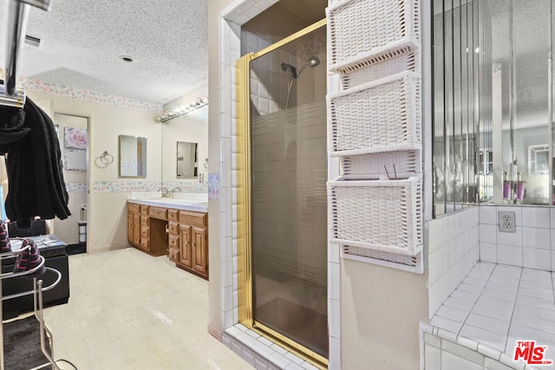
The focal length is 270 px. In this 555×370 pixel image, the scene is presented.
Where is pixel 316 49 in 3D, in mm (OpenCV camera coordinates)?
(228, -798, 1606)

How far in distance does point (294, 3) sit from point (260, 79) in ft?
2.35

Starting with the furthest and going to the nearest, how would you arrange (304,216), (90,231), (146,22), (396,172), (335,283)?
(90,231) > (146,22) > (304,216) > (335,283) > (396,172)

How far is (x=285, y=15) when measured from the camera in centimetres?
213

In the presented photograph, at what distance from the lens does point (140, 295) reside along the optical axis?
8.98 feet

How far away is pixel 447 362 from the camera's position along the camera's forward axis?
2.88ft

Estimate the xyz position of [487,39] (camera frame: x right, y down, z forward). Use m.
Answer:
(1.28, -0.88, 1.65)

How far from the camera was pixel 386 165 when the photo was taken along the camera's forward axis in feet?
3.55

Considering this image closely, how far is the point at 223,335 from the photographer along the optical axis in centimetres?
192

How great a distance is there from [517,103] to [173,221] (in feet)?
11.9

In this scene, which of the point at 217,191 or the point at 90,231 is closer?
the point at 217,191

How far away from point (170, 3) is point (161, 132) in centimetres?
319

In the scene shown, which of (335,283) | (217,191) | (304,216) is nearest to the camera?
(335,283)

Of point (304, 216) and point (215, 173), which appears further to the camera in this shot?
point (215, 173)

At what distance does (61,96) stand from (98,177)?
1.31 meters

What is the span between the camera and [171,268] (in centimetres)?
363

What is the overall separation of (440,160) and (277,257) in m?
1.14

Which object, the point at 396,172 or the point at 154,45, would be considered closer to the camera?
the point at 396,172

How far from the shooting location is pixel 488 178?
5.43 feet

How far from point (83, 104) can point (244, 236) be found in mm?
4026

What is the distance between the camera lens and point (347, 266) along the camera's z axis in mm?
1219

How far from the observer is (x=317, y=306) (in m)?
1.57

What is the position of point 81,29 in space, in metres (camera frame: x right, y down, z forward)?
(-1.91, -1.53, 2.67)
